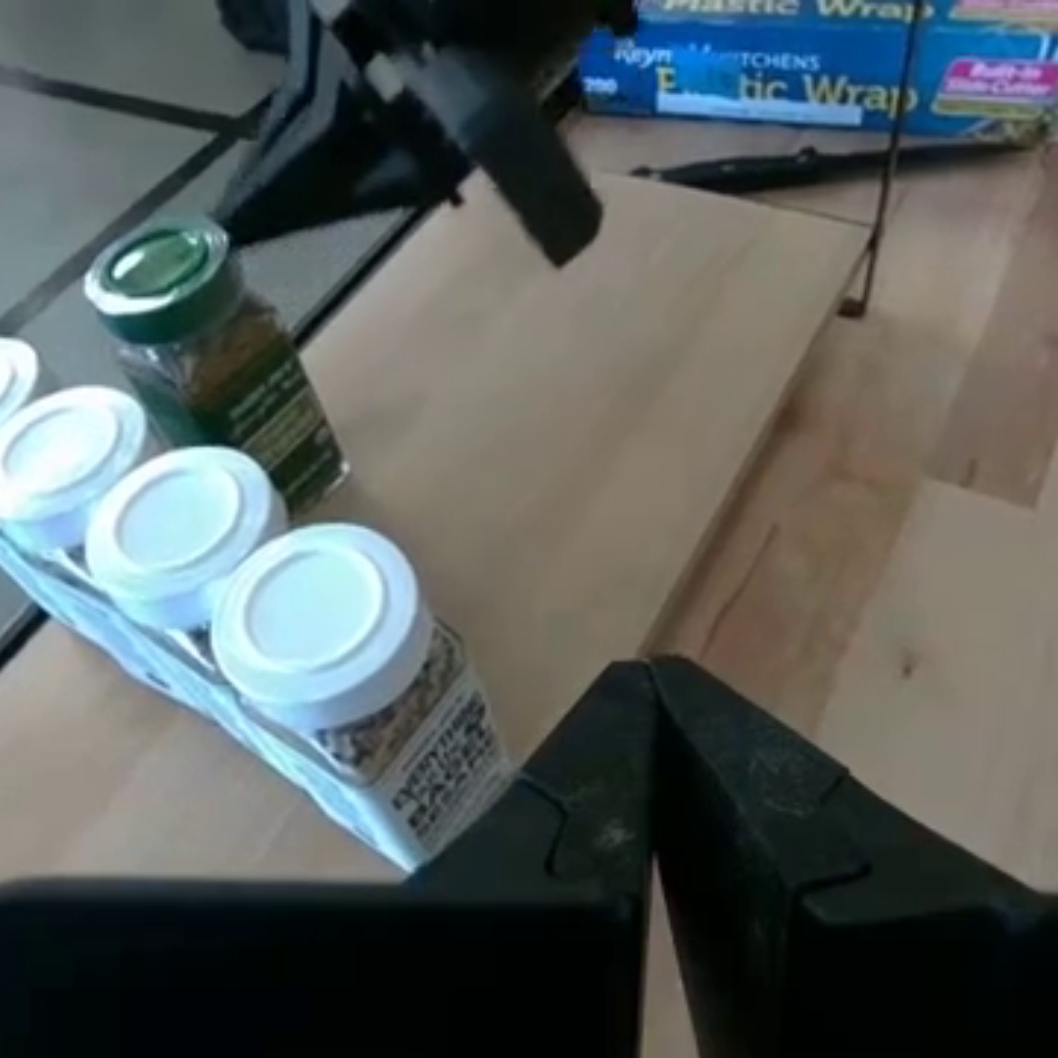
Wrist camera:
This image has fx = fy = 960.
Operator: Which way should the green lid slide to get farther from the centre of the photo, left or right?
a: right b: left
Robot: b
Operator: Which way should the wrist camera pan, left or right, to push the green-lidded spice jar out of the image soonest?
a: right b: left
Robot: a
